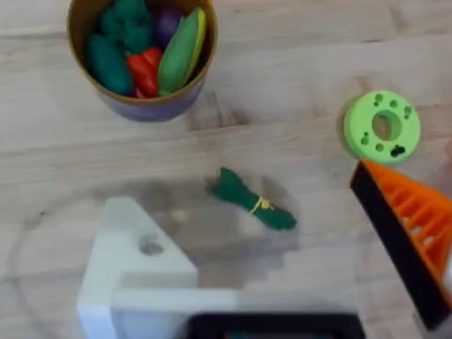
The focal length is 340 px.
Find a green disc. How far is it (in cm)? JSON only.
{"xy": [387, 150], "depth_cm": 41.8}
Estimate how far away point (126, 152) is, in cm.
40.7
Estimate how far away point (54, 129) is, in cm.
40.4
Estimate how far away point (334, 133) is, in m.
0.44
